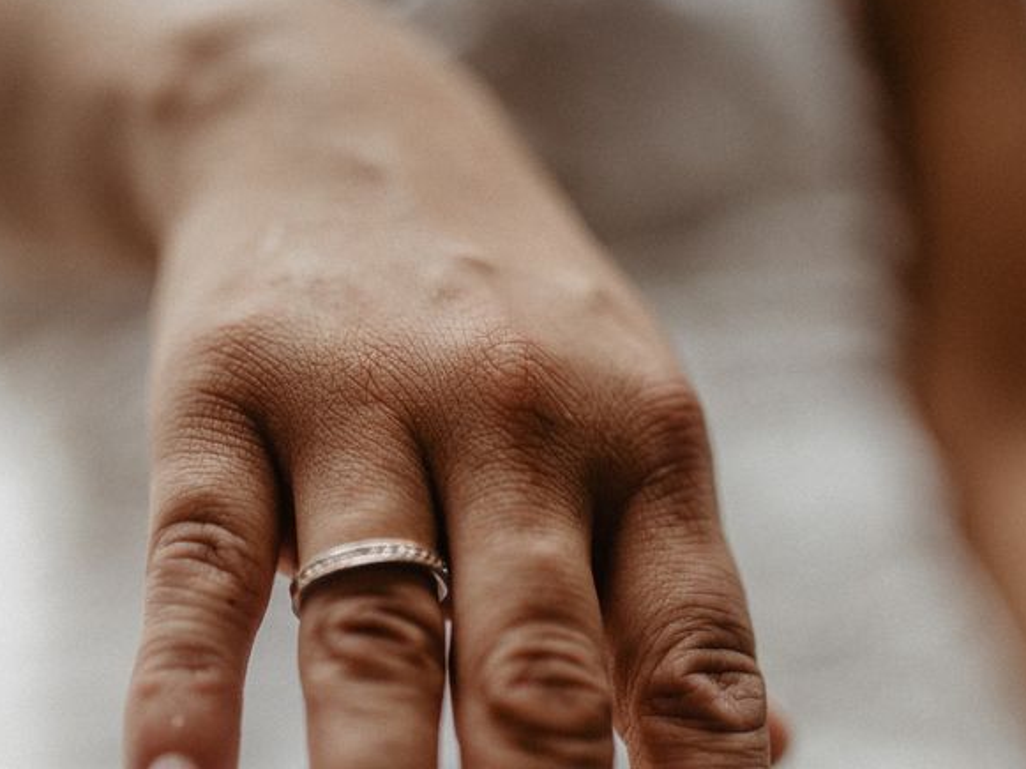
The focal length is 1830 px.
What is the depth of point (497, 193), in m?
0.311
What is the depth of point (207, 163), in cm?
31.3
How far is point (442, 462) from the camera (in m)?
0.250
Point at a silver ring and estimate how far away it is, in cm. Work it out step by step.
Pixel: (368, 559)
Opposite edges: (295, 573), (440, 557)
Size in the image = sqrt((440 - 295)^2 + (573 - 557)^2) = 146 px
Real size: about 1.9 cm
Distance from the camera = focal length * real size / size in the image = 1830 * 1.9 / 146 = 23.8 cm
